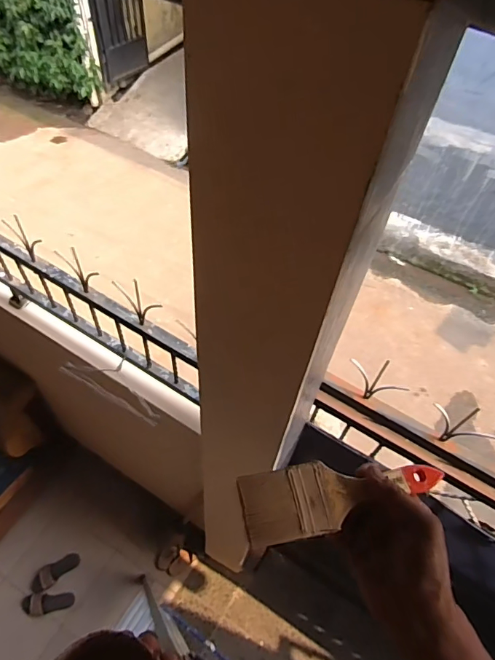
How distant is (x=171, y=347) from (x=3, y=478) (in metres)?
1.59

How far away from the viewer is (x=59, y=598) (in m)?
2.10

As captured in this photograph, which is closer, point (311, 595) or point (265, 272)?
point (265, 272)

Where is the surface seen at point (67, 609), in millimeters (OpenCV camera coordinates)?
(-827, 1282, 2079)

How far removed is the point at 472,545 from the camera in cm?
127.3

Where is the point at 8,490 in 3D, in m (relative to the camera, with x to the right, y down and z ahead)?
(-1.178, 0.791, 2.231)

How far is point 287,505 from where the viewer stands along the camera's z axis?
15.63 inches

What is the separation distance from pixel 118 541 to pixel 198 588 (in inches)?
17.82

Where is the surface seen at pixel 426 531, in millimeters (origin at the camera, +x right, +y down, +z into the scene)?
(153, 173, 389)

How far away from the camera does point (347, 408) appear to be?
1.12 m

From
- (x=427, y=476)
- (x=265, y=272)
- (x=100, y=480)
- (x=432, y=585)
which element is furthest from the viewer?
(x=100, y=480)

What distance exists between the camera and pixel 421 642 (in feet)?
1.23

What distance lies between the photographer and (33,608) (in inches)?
79.96

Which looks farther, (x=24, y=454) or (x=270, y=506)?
(x=24, y=454)

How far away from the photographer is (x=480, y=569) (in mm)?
1310

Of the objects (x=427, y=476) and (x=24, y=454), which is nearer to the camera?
(x=427, y=476)

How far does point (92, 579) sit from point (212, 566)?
58.1cm

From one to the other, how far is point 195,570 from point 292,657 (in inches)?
22.35

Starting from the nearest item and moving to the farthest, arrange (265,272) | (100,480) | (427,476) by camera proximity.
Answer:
1. (427,476)
2. (265,272)
3. (100,480)

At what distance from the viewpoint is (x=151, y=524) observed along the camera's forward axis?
7.459ft

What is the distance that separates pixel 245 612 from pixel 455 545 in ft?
4.04

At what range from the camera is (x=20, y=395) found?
206.7 cm

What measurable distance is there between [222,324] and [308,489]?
0.34 metres
